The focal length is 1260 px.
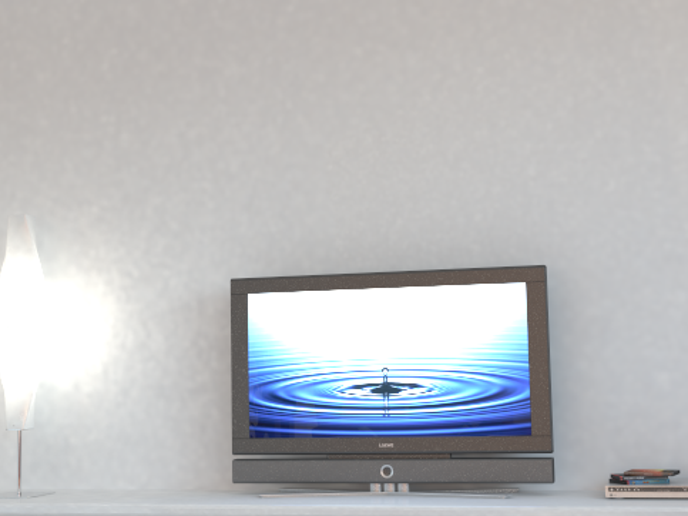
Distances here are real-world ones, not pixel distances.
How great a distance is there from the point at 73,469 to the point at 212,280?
1.10m

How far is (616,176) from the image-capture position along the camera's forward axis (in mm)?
5293

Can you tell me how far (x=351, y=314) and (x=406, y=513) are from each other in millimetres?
931

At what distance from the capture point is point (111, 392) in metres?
5.85

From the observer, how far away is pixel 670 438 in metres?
5.14

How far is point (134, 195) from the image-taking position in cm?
590

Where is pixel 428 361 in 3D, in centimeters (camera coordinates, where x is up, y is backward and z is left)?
(-42, -521, -35)

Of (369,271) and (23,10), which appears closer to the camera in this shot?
(369,271)

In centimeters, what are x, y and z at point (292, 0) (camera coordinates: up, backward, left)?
(118, -576, 23)

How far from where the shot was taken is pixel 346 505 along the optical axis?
484 cm

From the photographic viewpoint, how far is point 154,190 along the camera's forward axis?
5.88m

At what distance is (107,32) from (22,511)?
227 centimetres

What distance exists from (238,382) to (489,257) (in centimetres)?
120

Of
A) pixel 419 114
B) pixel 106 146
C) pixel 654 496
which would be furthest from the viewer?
pixel 106 146

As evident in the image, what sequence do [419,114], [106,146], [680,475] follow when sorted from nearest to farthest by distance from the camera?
[680,475], [419,114], [106,146]

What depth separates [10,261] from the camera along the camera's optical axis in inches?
221

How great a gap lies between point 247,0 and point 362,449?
213 centimetres

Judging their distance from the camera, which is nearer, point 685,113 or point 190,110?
point 685,113

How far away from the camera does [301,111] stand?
571 cm

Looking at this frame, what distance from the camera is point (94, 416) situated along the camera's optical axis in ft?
19.2

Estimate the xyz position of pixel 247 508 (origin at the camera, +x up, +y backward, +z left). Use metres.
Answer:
(-0.97, -4.94, 0.38)

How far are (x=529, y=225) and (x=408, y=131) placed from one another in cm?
68

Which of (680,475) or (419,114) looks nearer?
(680,475)
